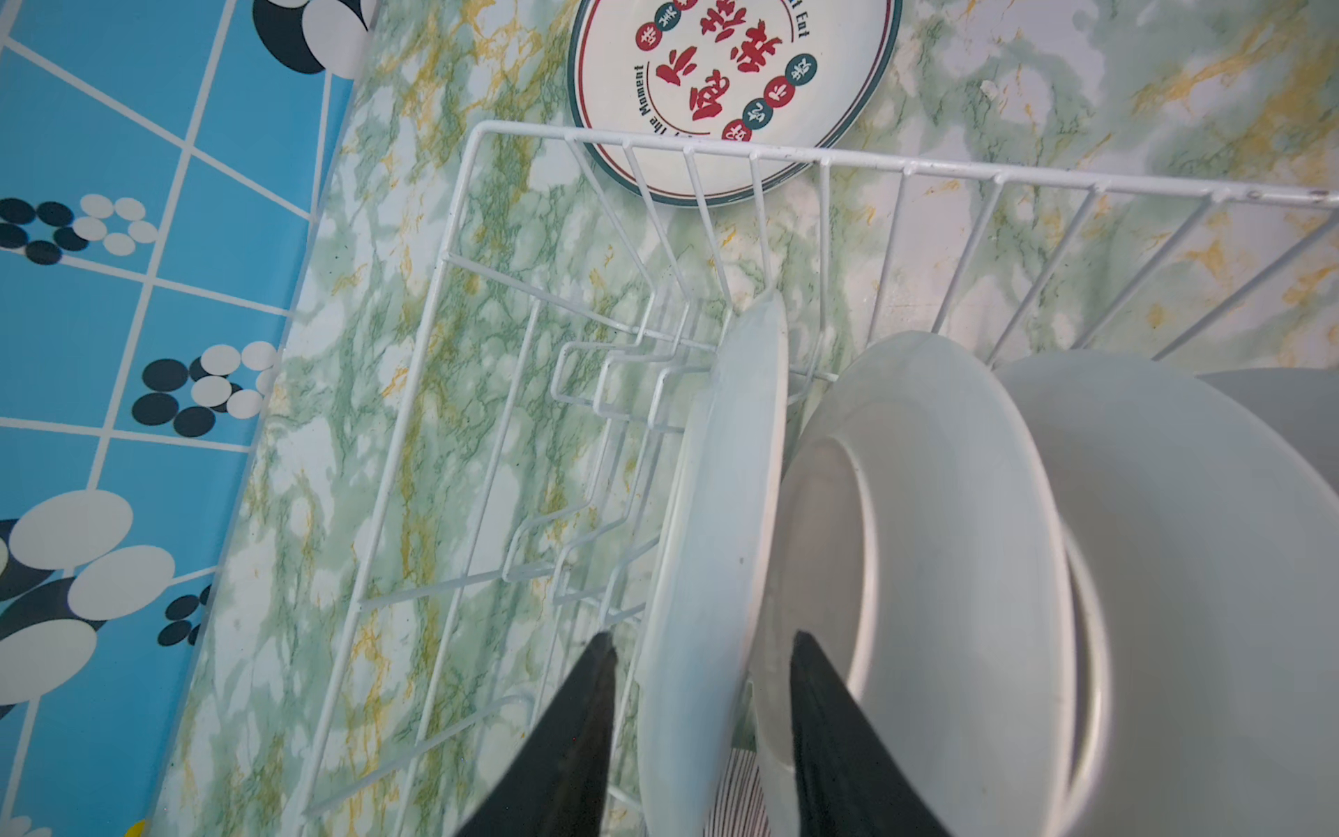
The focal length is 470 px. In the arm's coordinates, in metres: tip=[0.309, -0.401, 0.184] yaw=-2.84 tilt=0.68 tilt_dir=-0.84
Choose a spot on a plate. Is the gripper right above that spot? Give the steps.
Plate: pixel (755, 71)
Going straight down, the gripper lands at: (794, 533)
Gap right in the picture ≈ -0.013 m
Gap up in the picture ≈ 0.251 m
Picture right, in the arm's axes = (cos(yaw), sin(yaw)) = (cos(-2.84), sin(-2.84)) = (-0.955, -0.297)
Picture up, in the arm's axes = (-sin(yaw), cos(yaw)) = (0.297, -0.955)
Move = gap right · picture right + gap up · picture up = -0.013 · (-0.955, -0.297) + 0.251 · (0.297, -0.955) = (0.087, -0.236) m
Goal = tip + move = (0.309, -0.401) + (0.087, -0.236) = (0.396, -0.637) m
Distance to move = √(0.087² + (-0.236)²) = 0.252 m
Lined up (within 0.02 m)? 0.252 ≥ 0.02, so no
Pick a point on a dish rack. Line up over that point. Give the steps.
Dish rack: pixel (653, 350)
Going straight down, the gripper lands at: (794, 533)
Gap right in the picture ≈ -0.084 m
Gap up in the picture ≈ 0.101 m
Picture right, in the arm's axes = (cos(yaw), sin(yaw)) = (cos(-2.84), sin(-2.84)) = (-0.955, -0.297)
Picture up, in the arm's axes = (-sin(yaw), cos(yaw)) = (0.297, -0.955)
Move = gap right · picture right + gap up · picture up = -0.084 · (-0.955, -0.297) + 0.101 · (0.297, -0.955) = (0.110, -0.072) m
Goal = tip + move = (0.309, -0.401) + (0.110, -0.072) = (0.419, -0.473) m
Distance to move = √(0.110² + (-0.072)²) = 0.131 m
Lined up already (within 0.02 m)? 0.131 ≥ 0.02, so no
